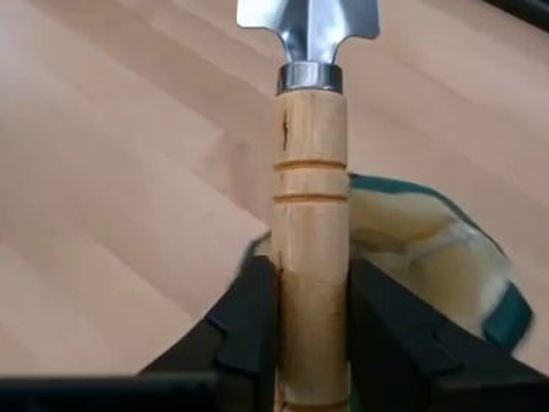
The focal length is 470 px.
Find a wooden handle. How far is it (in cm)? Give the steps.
Pixel: (311, 180)
Opposite edges: (279, 277), (346, 277)
Apparent size = 346 − 279 = 67 px
Actual size ≈ 1.4 cm
Depth = focal length × actual size / apparent size = 470 × 1.4 / 67 = 9.8 cm
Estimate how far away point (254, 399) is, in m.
0.063
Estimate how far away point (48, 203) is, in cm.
40.3
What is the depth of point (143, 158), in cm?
41.0
